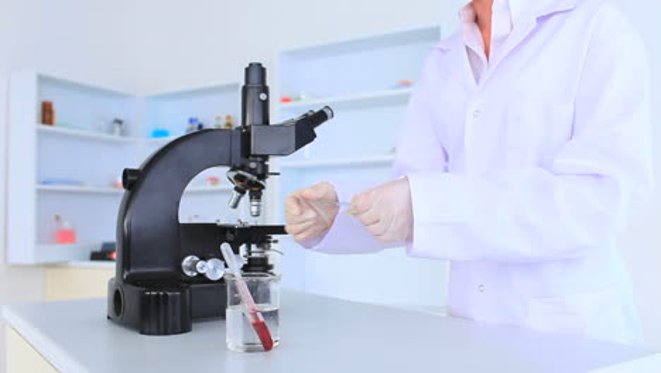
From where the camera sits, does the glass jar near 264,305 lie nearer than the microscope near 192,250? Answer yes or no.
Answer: yes
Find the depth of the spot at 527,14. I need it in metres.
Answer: Roughly 1.5 m from the viewpoint.
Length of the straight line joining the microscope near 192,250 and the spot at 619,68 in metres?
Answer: Looks like 0.7 m.
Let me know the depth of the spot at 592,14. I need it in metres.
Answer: About 1.4 m from the camera.
